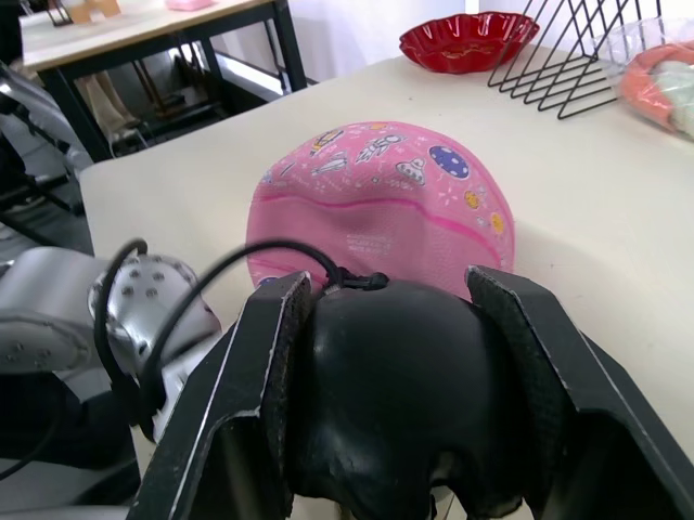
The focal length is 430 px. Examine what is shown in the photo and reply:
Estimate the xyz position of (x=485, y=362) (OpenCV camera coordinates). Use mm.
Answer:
(22, 17, 68)

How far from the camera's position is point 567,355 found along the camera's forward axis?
0.061 meters

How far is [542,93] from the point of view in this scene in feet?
2.008

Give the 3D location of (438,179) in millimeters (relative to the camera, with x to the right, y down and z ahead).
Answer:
(47, -39, 217)

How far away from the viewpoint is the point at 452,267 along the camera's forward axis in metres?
0.219

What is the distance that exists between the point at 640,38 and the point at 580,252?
40.4cm

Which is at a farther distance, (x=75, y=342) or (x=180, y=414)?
(x=75, y=342)

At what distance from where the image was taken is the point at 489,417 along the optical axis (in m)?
0.063

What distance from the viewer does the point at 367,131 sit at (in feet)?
0.794

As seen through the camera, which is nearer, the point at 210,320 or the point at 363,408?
the point at 363,408

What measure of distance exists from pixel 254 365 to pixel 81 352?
0.229 m

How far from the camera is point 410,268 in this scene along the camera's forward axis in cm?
22.4

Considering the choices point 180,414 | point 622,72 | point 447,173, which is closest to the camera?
point 180,414

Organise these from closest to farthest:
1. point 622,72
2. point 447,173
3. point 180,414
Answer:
point 180,414
point 447,173
point 622,72

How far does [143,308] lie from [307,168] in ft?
0.398

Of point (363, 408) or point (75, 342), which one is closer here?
point (363, 408)

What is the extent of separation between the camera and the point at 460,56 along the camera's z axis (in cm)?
69.4

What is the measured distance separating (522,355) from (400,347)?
0.063 ft

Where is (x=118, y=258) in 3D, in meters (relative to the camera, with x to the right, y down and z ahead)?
(-0.135, 0.001, 0.251)

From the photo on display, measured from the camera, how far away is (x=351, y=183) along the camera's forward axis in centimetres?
23.3

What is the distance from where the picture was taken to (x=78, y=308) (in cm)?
23.7

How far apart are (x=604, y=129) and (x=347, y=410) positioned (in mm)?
585

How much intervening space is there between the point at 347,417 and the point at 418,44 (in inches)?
33.84
